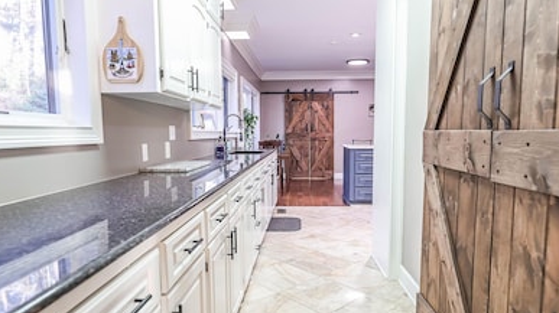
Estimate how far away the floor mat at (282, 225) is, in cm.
455.3
